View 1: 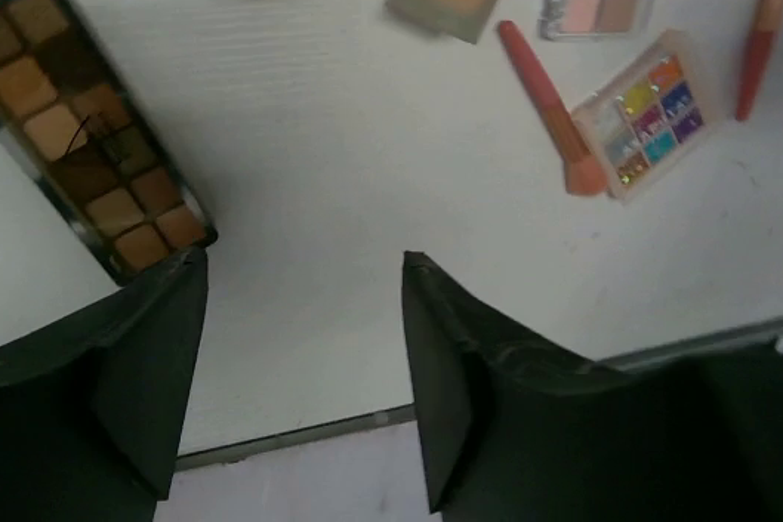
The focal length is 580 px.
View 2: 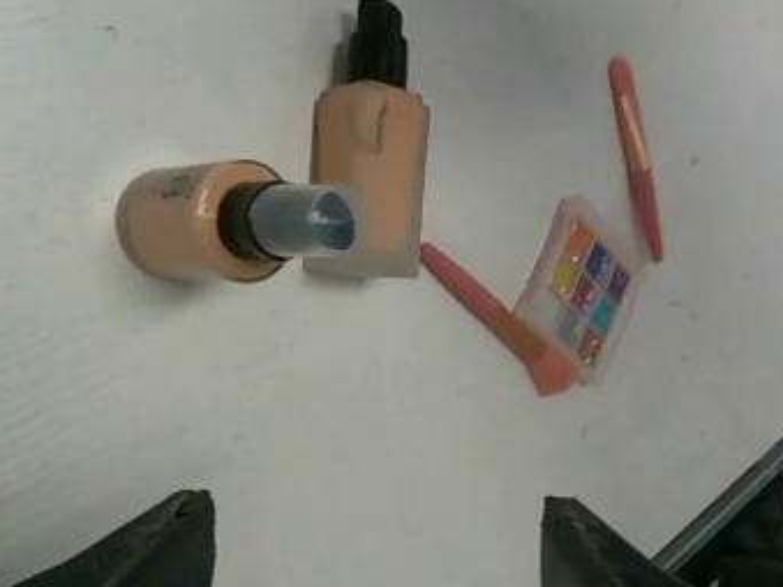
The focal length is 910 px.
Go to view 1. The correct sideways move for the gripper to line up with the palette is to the left.
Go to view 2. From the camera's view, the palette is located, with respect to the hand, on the right.
